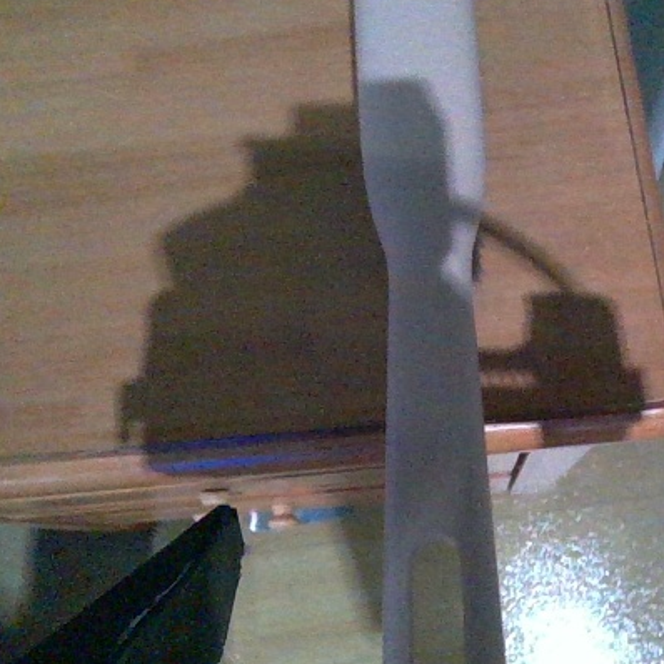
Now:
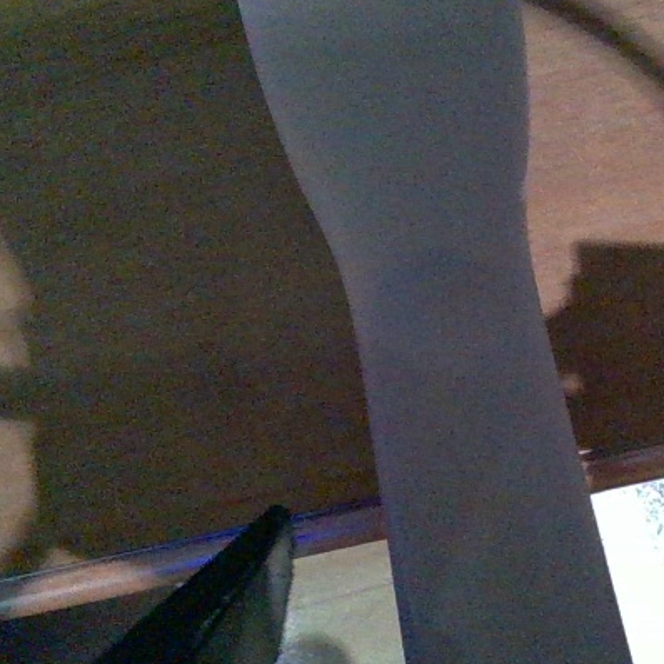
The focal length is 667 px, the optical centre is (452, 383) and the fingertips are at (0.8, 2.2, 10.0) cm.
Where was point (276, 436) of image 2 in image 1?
[310, 381]
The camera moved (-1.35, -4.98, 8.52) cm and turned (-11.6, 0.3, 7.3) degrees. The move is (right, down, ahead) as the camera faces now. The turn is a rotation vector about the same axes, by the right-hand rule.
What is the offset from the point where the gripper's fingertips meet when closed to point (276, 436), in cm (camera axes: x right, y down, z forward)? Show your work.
Same point in image 1: (310, 381)
Lens distortion: small
Without the rotation = (310, 381) rotated by (11.6, -0.3, -7.3) degrees = (296, 263)
Shift in y = 263 - 436 = -173 px
Pixels from centre = 263 - 383 = -120 px
Depth = (focal length * move down - pixels from centre * move ahead) / shift = (667 * (-4.98) - (-120) * 8.52) / (-173) = (-3321.66 - (-1022.4)) / (-173) = -2299.26 / (-173) = 13.3 cm
Right of the camera = (x - centre x) * depth / focal length = (276 - 452) * 13.3 / 667 = -3.5 cm
Down from the camera = (y - centre y) * depth / focal length = (436 - 383) * 13.3 / 667 = 1.1 cm
From the fingertips = (right, down, depth) - fingertips = (-3.5, 1.1, 13.3) - (0.8, 2.2, 10.0) = (-4.3, -1.1, 3.3) cm
Between the fingers? no
